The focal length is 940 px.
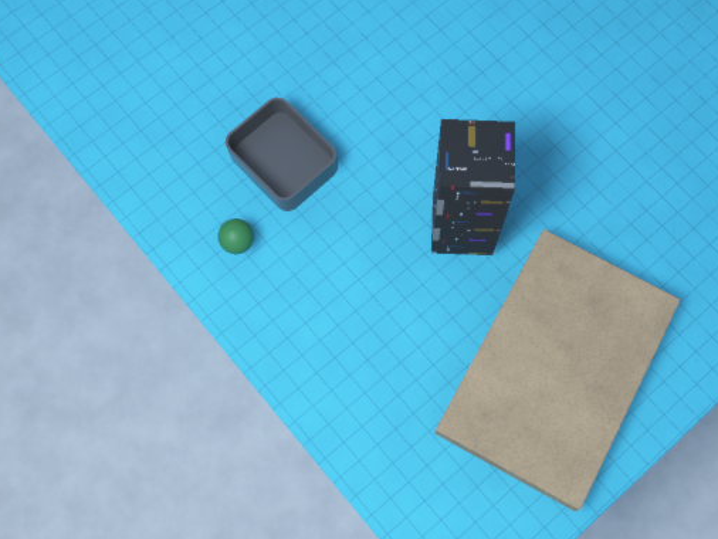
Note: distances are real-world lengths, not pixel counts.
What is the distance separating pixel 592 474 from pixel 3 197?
4.337 feet

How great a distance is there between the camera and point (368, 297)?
105.3 cm

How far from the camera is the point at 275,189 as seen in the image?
1090mm

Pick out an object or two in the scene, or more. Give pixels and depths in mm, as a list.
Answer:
- box (471, 185): 864 mm
- tray (283, 153): 1102 mm
- ball (236, 236): 1037 mm

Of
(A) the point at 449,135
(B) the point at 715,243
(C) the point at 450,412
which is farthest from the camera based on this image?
(B) the point at 715,243

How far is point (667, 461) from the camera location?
165.5 cm

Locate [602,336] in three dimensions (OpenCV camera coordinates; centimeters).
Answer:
(26.0, 7.2, 99.5)

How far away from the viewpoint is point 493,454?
965mm

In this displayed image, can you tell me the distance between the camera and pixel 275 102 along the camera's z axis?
3.585 ft

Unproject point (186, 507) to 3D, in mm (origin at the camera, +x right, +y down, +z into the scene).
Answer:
(-298, 412, 1667)

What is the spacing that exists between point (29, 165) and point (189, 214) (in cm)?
90.2

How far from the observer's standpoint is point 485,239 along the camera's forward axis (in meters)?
1.00

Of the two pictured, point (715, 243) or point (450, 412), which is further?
point (715, 243)

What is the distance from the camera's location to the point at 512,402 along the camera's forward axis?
979 millimetres

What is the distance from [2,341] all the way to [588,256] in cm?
117.5

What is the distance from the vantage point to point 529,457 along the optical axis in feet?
3.16

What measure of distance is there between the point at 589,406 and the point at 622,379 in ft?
0.15
